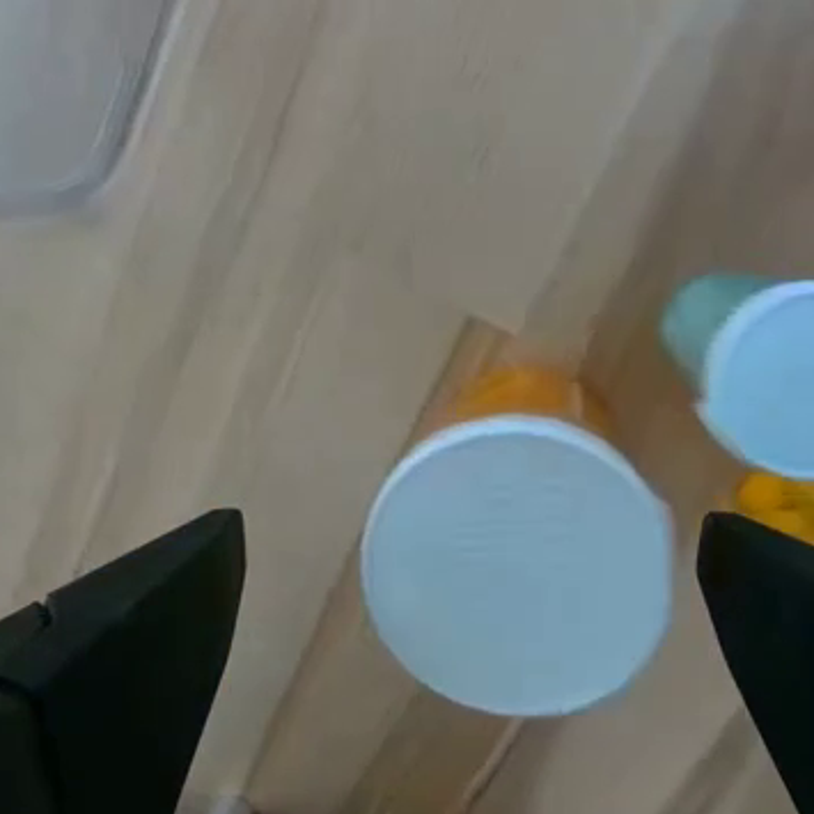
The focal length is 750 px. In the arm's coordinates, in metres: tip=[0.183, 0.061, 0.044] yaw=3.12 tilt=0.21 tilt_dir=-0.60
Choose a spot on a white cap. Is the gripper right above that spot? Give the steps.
White cap: pixel (519, 539)
Spot straight below the gripper: (502, 490)
Gap right in the picture ≈ 0.003 m
Gap up in the picture ≈ -0.010 m
Picture right, in the arm's axes = (cos(yaw), sin(yaw)) = (cos(3.12), sin(3.12)) = (-1.000, 0.022)
Picture up, in the arm's axes = (-sin(yaw), cos(yaw)) = (-0.022, -1.000)
Move = gap right * picture right + gap up * picture up = 0.003 * (-1.000, 0.022) + (-0.010) * (-0.022, -1.000) = (-0.003, 0.010) m
New position = tip + move = (0.183, 0.061) + (-0.003, 0.010) = (0.180, 0.071) m
Distance to move = sqrt((-0.003)^2 + 0.010^2) = 0.010 m
Lined up (within 0.02 m)? 0.010 < 0.02, so yes
